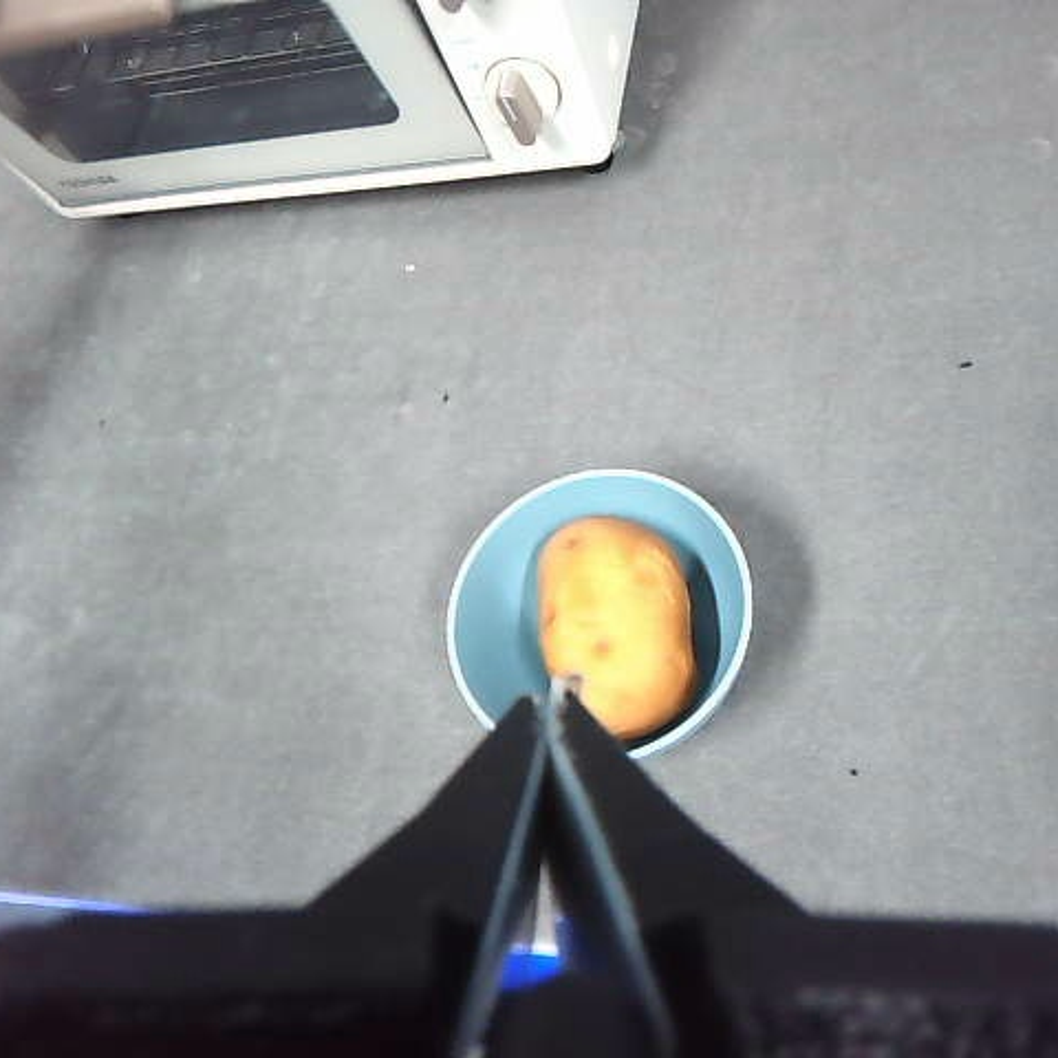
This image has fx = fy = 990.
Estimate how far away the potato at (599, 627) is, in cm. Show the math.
Physical span ≈ 5.8 cm
Edge pixels: (540, 633), (689, 620)
Span in pixels = √((689 − 540)² + (633 − 620)²) = 150 px
Depth = focal length × physical span ÷ span in pixels = 990 × 5.8 ÷ 150 = 38.3 cm
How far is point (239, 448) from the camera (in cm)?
54.1
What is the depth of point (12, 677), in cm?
52.1
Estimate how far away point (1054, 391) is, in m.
0.420
